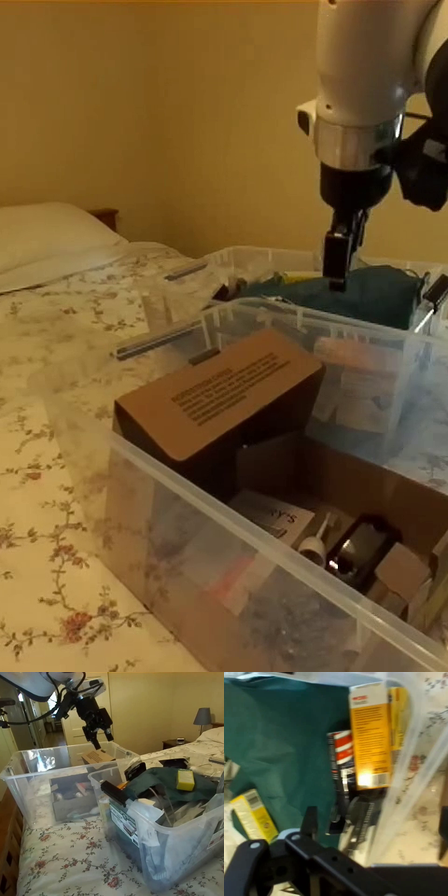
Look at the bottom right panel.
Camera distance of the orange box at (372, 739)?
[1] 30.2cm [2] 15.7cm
1
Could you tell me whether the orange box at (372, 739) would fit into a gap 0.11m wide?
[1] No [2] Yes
2
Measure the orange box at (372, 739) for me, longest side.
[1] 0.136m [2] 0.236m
1
